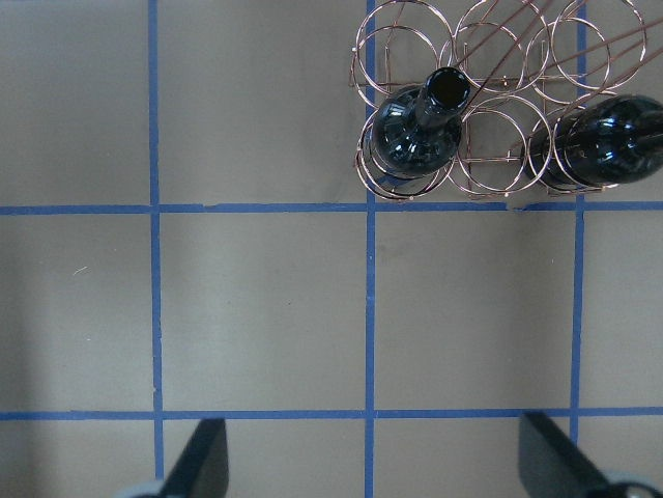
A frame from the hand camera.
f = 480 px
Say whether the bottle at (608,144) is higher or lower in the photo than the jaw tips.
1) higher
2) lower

1

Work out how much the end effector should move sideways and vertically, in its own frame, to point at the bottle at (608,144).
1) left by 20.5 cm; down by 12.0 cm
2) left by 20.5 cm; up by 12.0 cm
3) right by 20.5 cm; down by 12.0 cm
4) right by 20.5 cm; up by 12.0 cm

4

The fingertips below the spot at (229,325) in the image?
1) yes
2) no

1

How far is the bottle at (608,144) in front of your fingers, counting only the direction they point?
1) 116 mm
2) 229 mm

2

